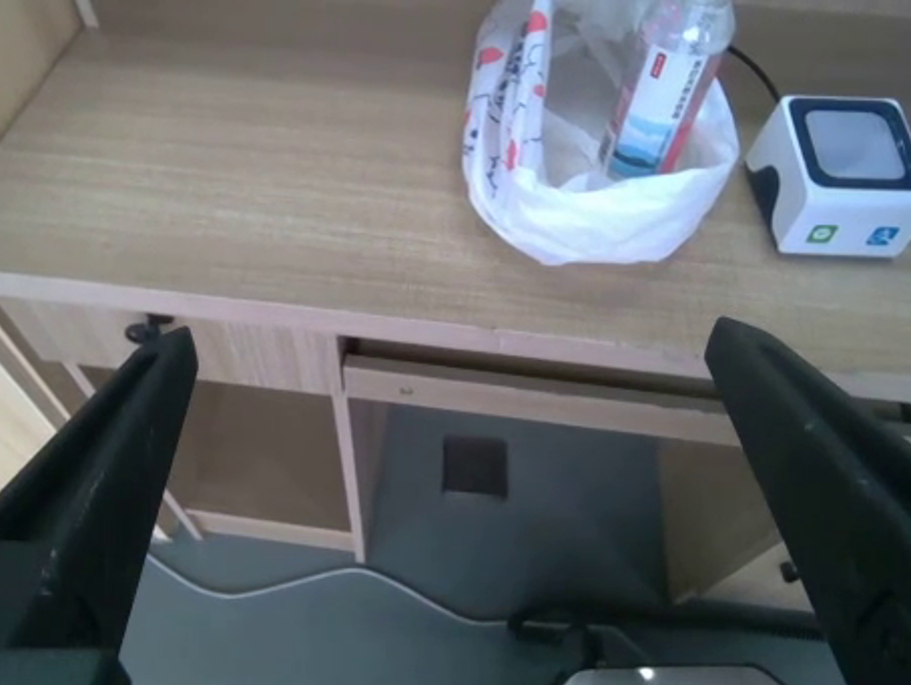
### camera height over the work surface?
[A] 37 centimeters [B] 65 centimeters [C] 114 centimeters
A

